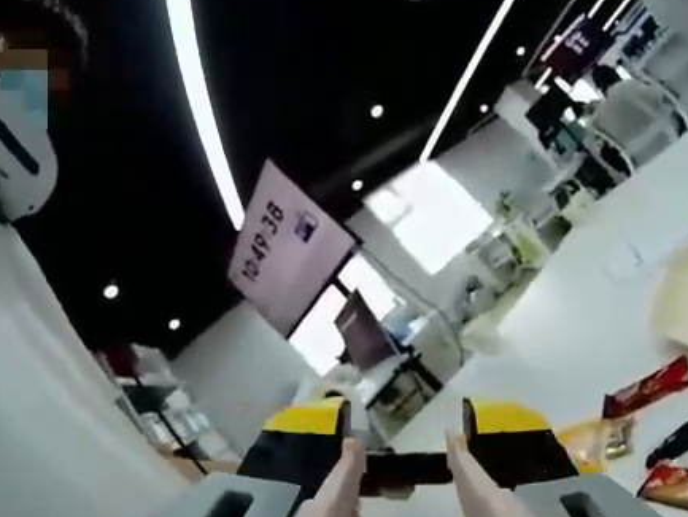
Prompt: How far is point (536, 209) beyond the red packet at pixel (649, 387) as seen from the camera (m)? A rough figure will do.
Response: 3.2 m.

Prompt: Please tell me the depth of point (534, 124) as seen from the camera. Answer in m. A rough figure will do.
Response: 3.3 m.

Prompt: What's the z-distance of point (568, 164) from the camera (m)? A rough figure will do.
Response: 3.4 m.

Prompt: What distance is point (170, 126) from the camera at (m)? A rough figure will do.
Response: 2.3 m.

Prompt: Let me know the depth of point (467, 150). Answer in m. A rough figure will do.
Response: 5.4 m.

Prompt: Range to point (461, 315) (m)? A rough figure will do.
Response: 4.7 m.

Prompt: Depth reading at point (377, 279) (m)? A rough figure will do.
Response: 5.0 m.

